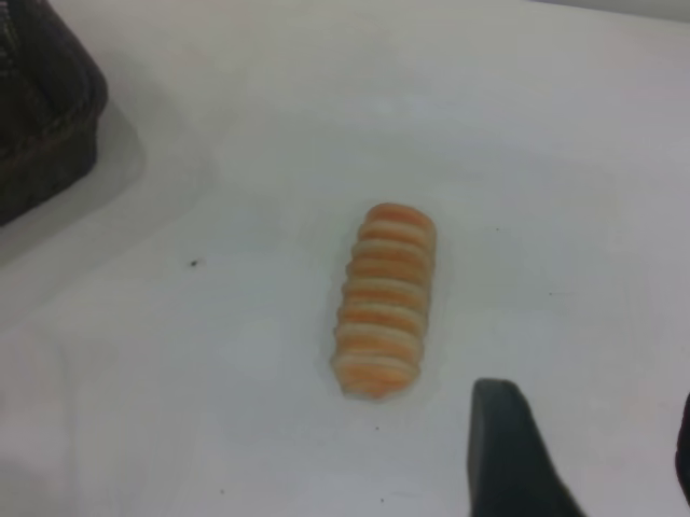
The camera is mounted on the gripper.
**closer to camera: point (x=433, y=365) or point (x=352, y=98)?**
point (x=433, y=365)

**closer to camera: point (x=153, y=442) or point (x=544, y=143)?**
point (x=153, y=442)

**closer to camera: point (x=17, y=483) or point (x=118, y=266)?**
point (x=17, y=483)

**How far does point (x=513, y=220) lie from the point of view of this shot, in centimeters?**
51.9

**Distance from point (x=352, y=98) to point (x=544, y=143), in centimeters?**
16.8

